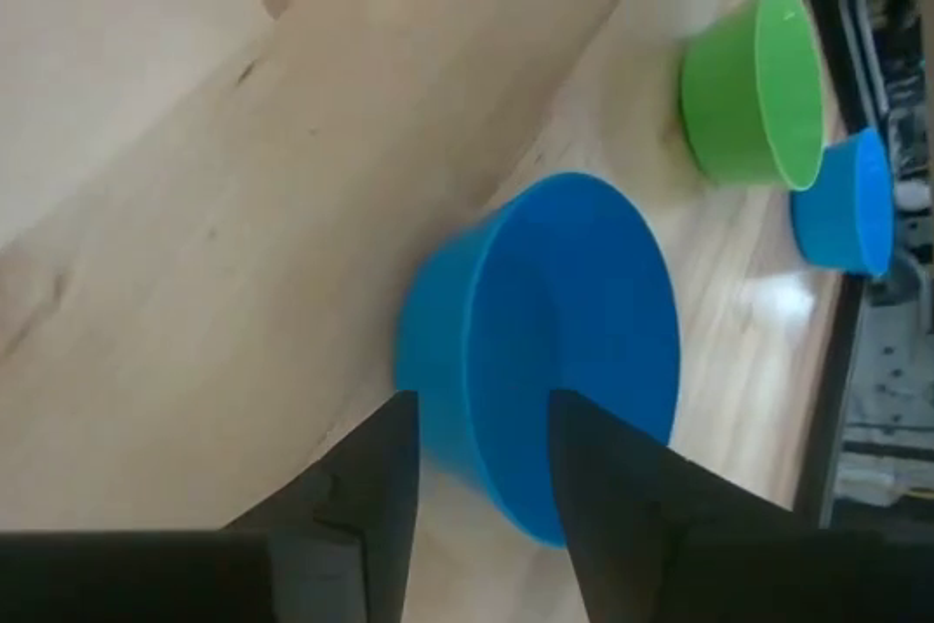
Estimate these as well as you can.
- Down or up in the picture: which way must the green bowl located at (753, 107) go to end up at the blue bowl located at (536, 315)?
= down
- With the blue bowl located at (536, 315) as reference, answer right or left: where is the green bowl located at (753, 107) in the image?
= right
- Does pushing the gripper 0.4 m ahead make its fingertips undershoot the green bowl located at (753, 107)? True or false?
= False
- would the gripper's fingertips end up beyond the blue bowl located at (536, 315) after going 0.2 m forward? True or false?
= True
